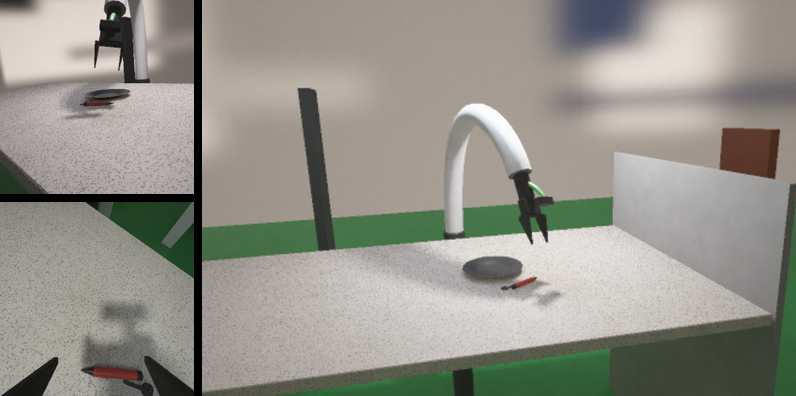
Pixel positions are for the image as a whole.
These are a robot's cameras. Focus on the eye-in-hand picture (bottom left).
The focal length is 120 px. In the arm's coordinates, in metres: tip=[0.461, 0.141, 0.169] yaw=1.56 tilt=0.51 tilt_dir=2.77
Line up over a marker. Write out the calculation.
Marker: at (114, 373)
Going straight down, the gripper lands at: (89, 355)
Gap right in the image ≈ 0.039 m
Gap up in the image ≈ -0.027 m
Image right, in the arm's axes = (cos(yaw), sin(yaw)) = (cos(1.56), sin(1.56)) = (0.011, 1.000)
Image up, in the arm's axes = (-sin(yaw), cos(yaw)) = (-1.000, 0.011)
Move = gap right × image right + gap up × image up = 0.039 × (0.011, 1.000) + (-0.027) × (-1.000, 0.011) = (0.027, 0.039) m
New position = tip + move = (0.461, 0.141) + (0.027, 0.039) = (0.488, 0.180) m
Distance to move = √(0.027² + 0.039²) = 0.047 m
Lined up before the move (within 0.02 m)? 0.047 ≥ 0.02, so no
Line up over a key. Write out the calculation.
Key: at (142, 388)
Going straight down, the gripper lands at: (89, 355)
Gap right in the image ≈ 0.089 m
Gap up in the image ≈ -0.050 m
Image right, in the arm's axes = (cos(yaw), sin(yaw)) = (cos(1.56), sin(1.56)) = (0.011, 1.000)
Image up, in the arm's axes = (-sin(yaw), cos(yaw)) = (-1.000, 0.011)
Move = gap right × image right + gap up × image up = 0.089 × (0.011, 1.000) + (-0.050) × (-1.000, 0.011) = (0.051, 0.088) m
New position = tip + move = (0.461, 0.141) + (0.051, 0.088) = (0.512, 0.229) m
Distance to move = √(0.051² + 0.088²) = 0.102 m
Lined up before the move (within 0.02 m)? 0.102 ≥ 0.02, so no
